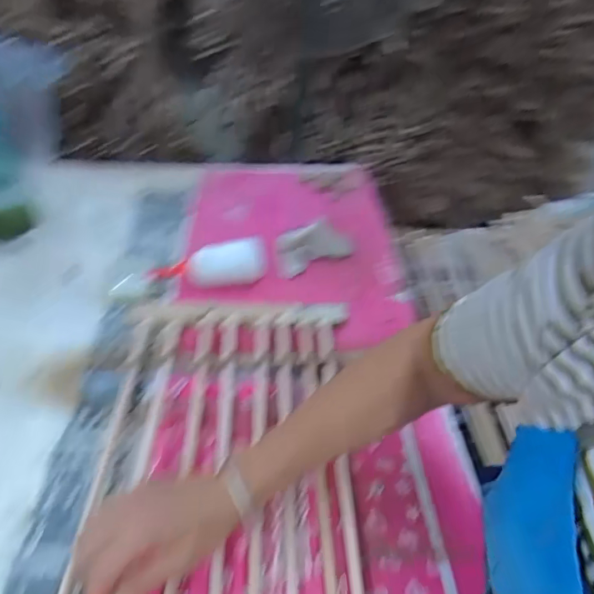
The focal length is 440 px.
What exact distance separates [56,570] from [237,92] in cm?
141.8

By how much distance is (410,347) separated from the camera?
427 millimetres

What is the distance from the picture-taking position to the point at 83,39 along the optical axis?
3.601 feet

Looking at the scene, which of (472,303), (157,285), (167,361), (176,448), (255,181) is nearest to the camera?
(472,303)

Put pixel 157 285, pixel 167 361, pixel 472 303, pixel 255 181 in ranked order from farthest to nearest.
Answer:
pixel 255 181 > pixel 157 285 > pixel 167 361 > pixel 472 303

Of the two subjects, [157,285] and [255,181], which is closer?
[157,285]

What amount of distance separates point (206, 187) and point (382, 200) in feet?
3.015

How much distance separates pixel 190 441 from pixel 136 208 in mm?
456

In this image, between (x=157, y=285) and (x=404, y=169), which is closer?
(x=157, y=285)

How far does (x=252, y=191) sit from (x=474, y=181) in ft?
3.451

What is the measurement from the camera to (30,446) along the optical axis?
47.4 cm

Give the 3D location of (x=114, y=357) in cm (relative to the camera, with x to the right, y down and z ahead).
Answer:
(-22.9, 7.6, 55.6)

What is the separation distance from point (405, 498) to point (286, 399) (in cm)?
17.1

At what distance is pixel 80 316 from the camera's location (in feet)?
2.066

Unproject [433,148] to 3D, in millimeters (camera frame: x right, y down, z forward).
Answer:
(466, -506, 1513)

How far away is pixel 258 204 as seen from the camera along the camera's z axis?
33.55 inches

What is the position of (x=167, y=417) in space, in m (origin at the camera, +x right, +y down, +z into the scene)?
(-0.147, 0.137, 0.506)

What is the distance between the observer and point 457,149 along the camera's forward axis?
151.2 centimetres

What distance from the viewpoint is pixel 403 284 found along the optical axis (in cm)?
69.2

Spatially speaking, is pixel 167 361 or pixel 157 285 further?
pixel 157 285

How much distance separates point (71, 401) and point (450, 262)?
0.933 m

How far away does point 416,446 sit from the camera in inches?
19.38

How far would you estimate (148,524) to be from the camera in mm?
345
